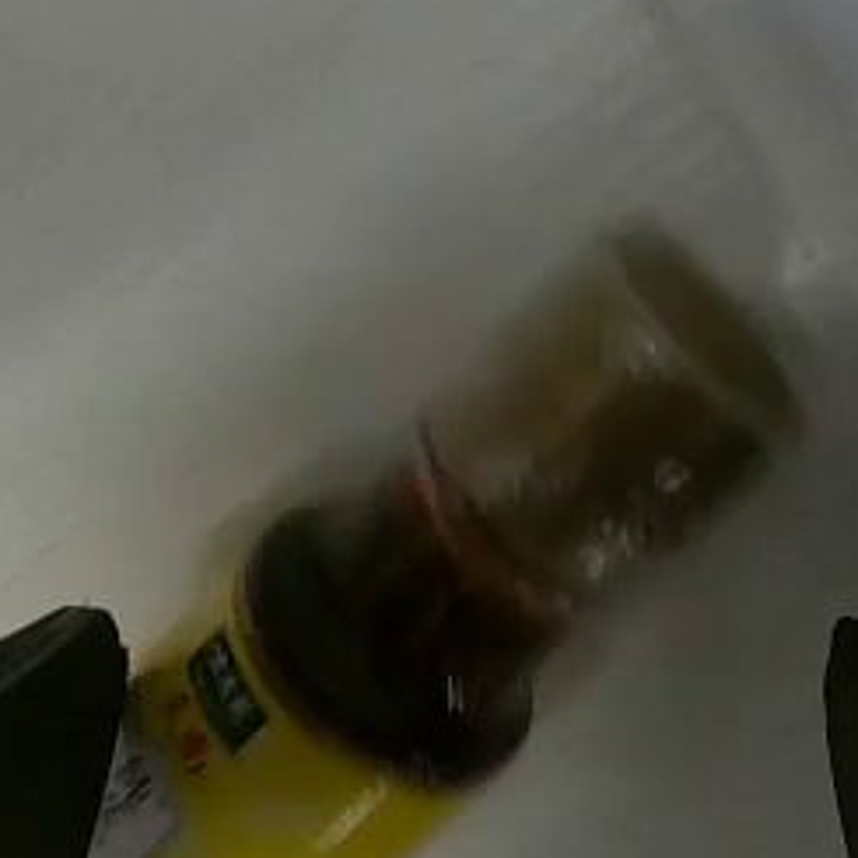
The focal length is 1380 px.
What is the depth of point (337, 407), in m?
0.157
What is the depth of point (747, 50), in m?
0.127
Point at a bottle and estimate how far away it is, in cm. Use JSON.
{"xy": [337, 698], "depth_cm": 13.5}
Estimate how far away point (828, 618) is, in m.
0.161
